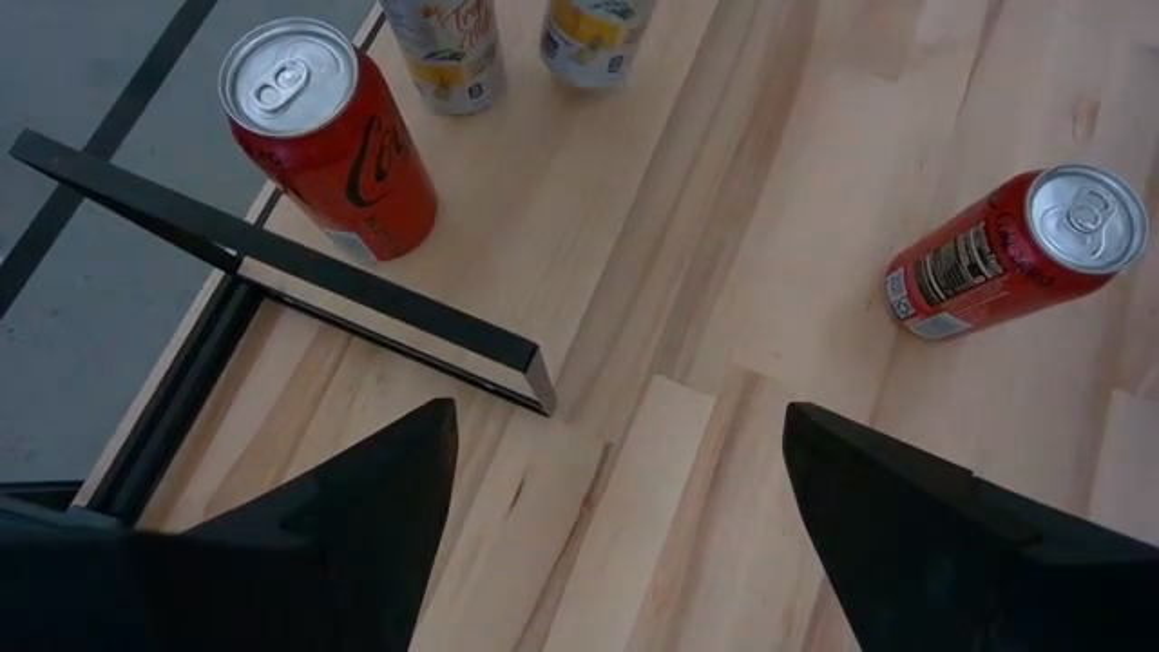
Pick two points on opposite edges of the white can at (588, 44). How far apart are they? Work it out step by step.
True size ≈ 5.3 cm
Edge pixels: (542, 44), (638, 44)
Size in the image = 638 - 542 = 96 px
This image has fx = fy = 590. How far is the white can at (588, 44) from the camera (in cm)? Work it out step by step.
Distance from the camera = focal length * true size / size in the image = 590 * 5.3 / 96 = 32.6 cm
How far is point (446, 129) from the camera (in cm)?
35.9
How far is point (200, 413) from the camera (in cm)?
36.1
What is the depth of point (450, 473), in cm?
10.0
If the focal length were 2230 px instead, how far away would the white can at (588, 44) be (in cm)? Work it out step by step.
Distance from the camera = focal length * true size / size in the image = 2230 * 5.3 / 96 = 123.1 cm
